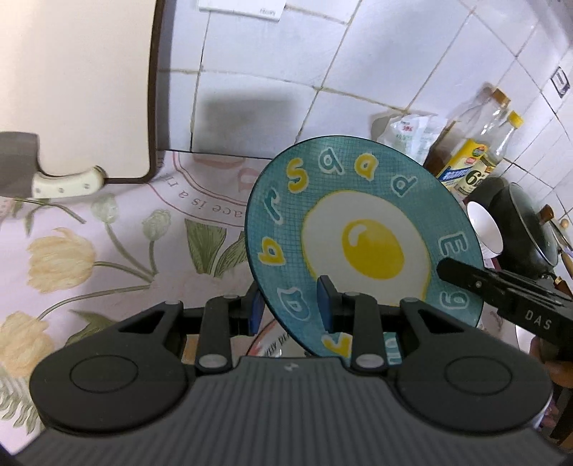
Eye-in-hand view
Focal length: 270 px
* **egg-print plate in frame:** yes
